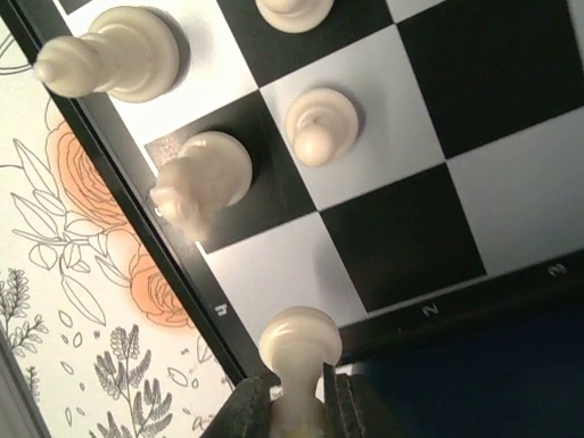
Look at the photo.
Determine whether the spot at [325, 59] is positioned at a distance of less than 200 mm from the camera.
yes

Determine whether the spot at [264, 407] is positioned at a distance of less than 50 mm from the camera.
no

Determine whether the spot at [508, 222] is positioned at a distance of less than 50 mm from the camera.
no

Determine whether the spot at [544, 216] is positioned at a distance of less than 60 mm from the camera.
no

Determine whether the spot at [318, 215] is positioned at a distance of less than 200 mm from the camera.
yes

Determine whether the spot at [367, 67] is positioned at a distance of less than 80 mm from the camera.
no

